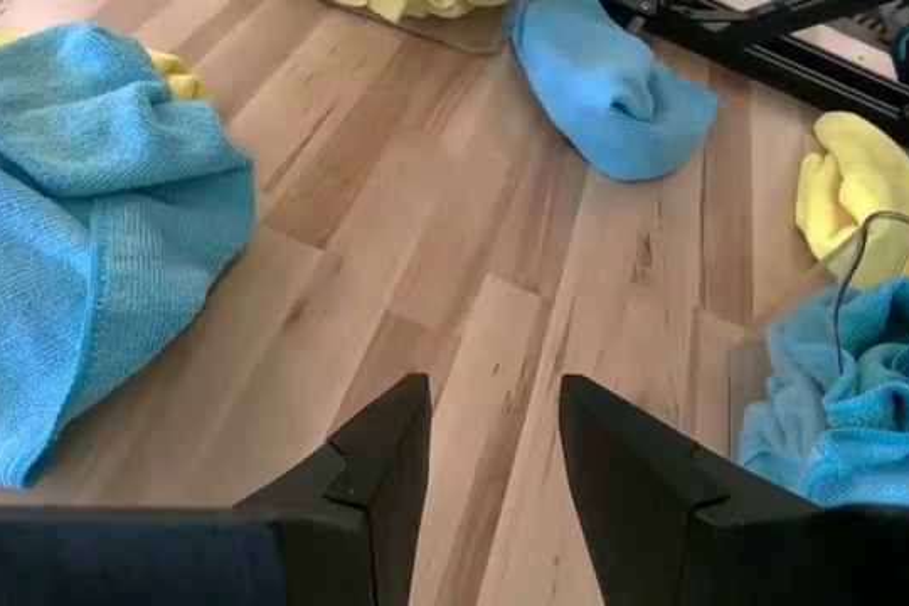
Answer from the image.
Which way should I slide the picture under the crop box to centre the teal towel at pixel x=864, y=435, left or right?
left
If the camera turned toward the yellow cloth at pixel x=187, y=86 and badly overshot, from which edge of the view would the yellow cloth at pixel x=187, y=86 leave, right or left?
right
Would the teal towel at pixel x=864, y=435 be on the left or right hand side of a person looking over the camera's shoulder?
right
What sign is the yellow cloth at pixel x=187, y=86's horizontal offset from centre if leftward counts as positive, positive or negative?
positive
